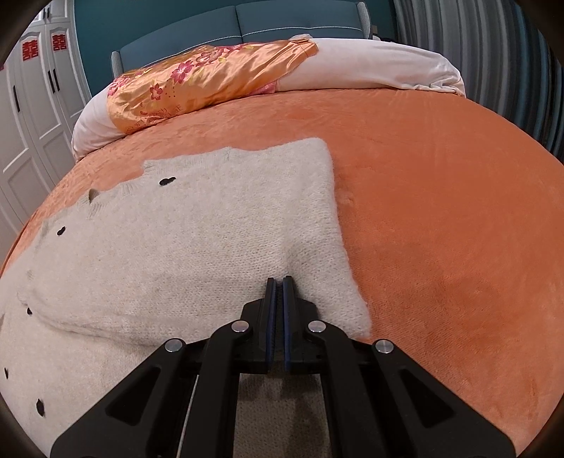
Query: From this vantage point, how far off is the white pillow at (x=380, y=63), in cm?
Result: It's about 47.8 cm away.
Query: From this vantage point, how far off is the cream knitted cardigan at (x=197, y=226), in cm?
Result: It's about 15.3 cm away.
Query: From this vantage point, how far off is the orange floral satin pillow at (x=211, y=73), in cm?
Result: It's about 49.1 cm away.
Query: From this vantage point, how far off is the orange bedspread at (x=440, y=197), in cm?
Result: It's about 15.4 cm away.
